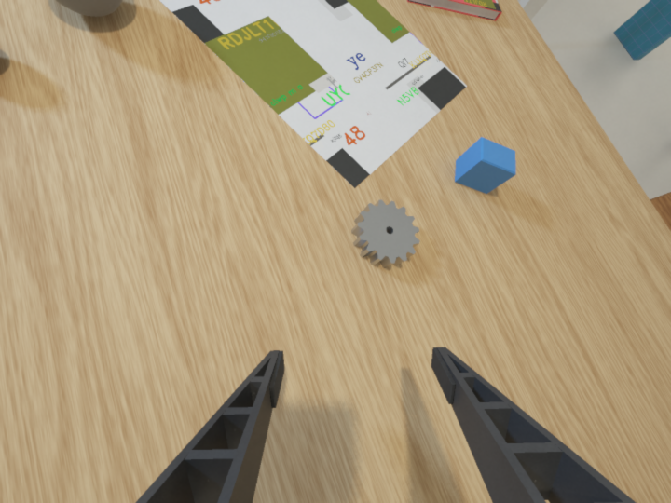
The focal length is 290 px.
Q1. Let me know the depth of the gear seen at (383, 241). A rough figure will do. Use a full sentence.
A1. The camera is separated from the gear seen at (383, 241) by 221 mm.

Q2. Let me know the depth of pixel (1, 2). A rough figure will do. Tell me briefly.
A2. The camera is separated from pixel (1, 2) by 212 mm.

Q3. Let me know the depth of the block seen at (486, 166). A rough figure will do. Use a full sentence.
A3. The camera is separated from the block seen at (486, 166) by 253 mm.

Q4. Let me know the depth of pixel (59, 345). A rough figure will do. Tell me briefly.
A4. The camera is separated from pixel (59, 345) by 160 mm.

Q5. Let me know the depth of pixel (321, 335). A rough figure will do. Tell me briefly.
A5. The camera is separated from pixel (321, 335) by 201 mm.

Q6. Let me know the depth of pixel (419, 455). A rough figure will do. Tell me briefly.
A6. The camera is separated from pixel (419, 455) by 195 mm.

